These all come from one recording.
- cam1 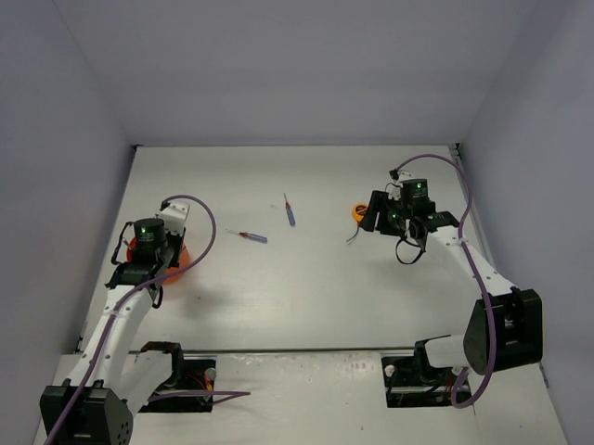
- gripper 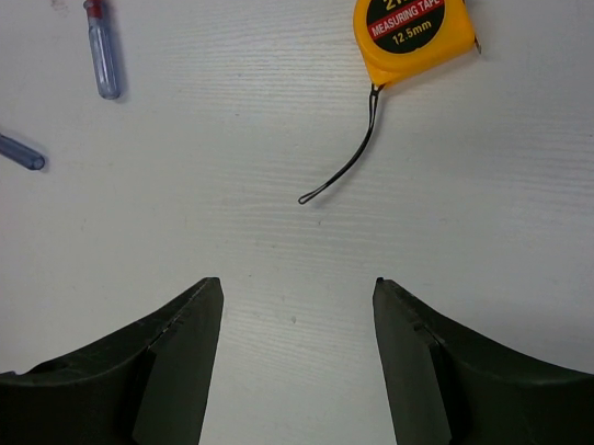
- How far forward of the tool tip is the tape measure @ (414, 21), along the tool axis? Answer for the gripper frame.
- 14.3 centimeters
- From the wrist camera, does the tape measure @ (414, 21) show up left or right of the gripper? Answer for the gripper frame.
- right
